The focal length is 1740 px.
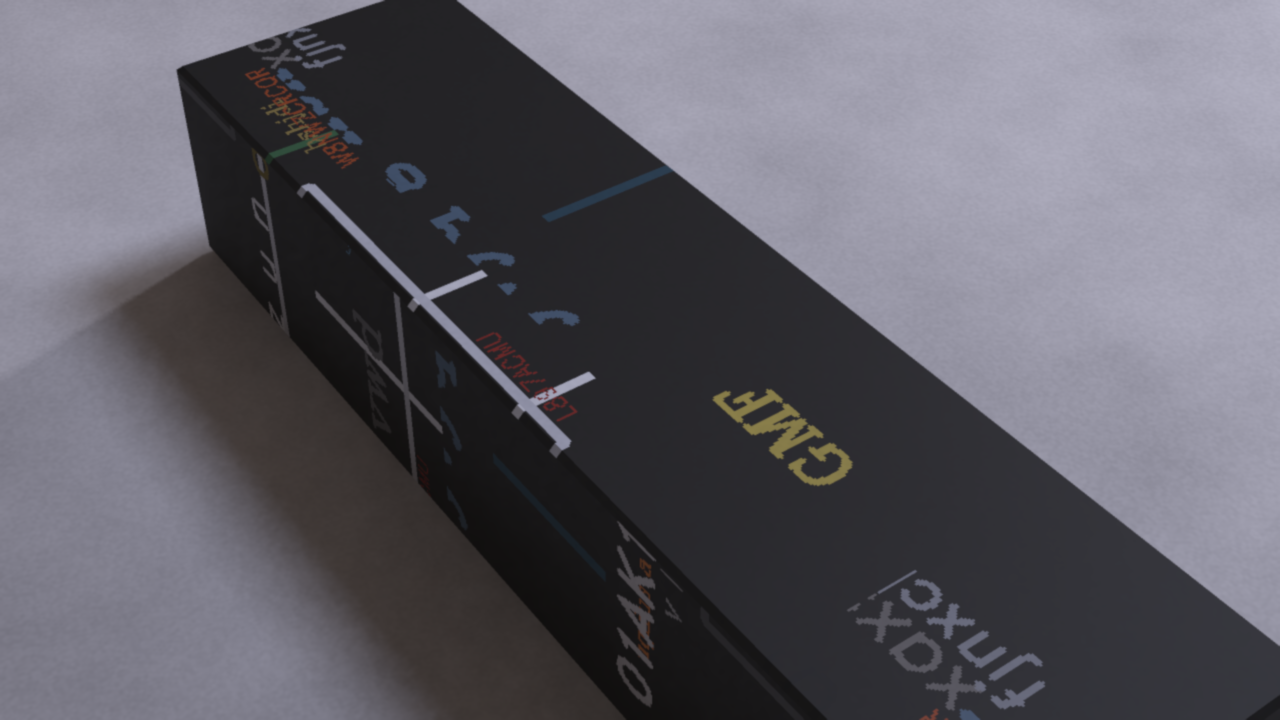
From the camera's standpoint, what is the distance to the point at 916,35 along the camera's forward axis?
334 mm

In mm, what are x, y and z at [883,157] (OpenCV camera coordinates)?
(42, -35, 302)

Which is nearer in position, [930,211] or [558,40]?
[930,211]

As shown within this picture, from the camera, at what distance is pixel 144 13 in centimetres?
33.6

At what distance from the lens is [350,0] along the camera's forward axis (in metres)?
0.341

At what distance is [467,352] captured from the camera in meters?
0.209

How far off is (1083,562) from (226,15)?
216mm

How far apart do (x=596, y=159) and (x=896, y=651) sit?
92 mm

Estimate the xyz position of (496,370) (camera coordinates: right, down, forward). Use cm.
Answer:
(-1.7, 0.1, 20.7)

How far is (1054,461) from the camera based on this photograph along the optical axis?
246mm

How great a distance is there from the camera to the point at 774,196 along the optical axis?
0.293 meters

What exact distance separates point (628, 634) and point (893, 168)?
12.8 cm

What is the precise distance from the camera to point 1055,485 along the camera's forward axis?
0.193 metres

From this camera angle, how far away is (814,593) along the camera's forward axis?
7.12 inches

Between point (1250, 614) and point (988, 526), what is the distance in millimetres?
57

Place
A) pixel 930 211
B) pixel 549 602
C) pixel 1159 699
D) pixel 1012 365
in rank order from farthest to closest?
pixel 930 211 → pixel 1012 365 → pixel 549 602 → pixel 1159 699

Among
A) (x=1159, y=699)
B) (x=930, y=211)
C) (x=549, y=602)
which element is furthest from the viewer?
(x=930, y=211)

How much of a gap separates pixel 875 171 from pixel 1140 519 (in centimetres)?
8.7

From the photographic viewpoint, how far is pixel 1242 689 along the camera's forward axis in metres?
0.172

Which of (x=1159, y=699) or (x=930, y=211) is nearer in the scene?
(x=1159, y=699)

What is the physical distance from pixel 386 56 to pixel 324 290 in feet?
0.134

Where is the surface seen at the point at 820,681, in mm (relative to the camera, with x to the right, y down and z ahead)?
(18, 32, 172)

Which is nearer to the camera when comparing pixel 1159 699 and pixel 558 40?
pixel 1159 699
